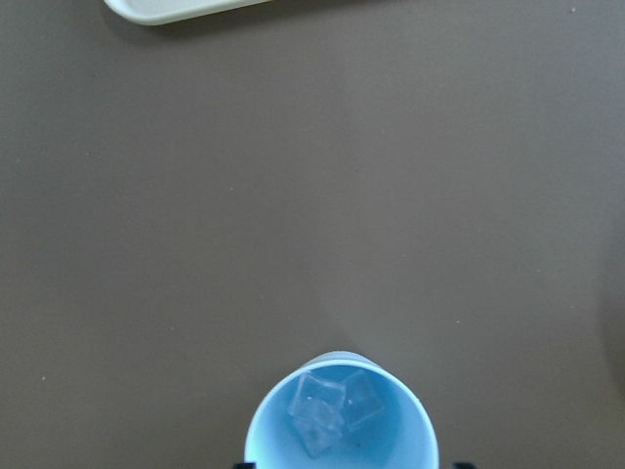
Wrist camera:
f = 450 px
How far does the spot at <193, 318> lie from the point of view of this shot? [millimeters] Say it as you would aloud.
Two hundred sixty-six millimetres
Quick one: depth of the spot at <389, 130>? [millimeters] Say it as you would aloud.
Two hundred seventy millimetres
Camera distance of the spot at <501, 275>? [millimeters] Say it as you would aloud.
Two hundred sixty millimetres
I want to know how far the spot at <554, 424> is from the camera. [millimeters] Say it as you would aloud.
Two hundred fifty-one millimetres
